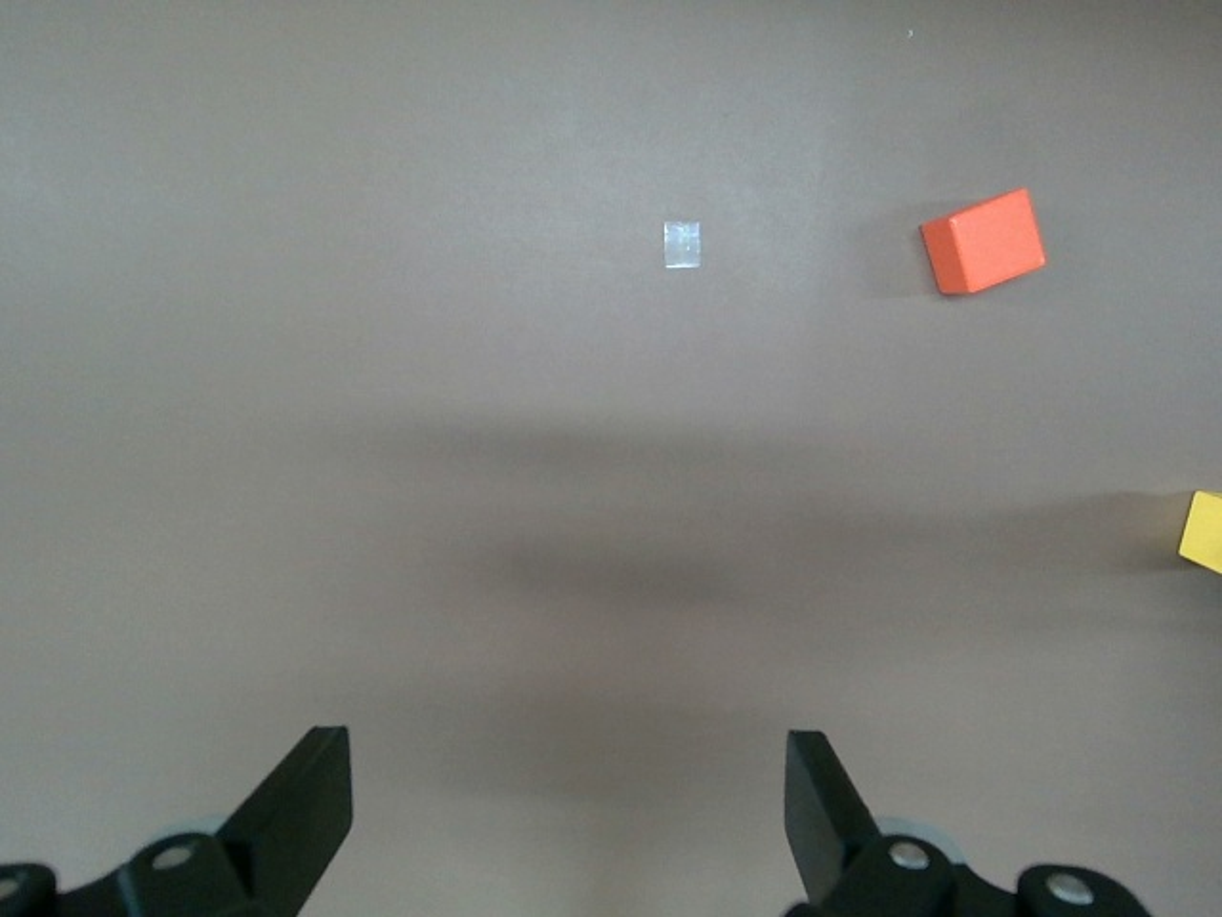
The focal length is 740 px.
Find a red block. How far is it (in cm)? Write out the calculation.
Location: (982, 247)
Edges: (971, 207), (998, 281)
Span in pixels = √((998 − 971)² + (281 − 207)²) = 79 px
True span ≈ 4.9 cm
Distance = focal length × true span ÷ span in pixels = 740 × 4.9 ÷ 79 = 45.9 cm
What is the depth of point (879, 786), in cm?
59.3
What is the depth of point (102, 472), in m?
0.551
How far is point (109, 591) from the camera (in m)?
0.573
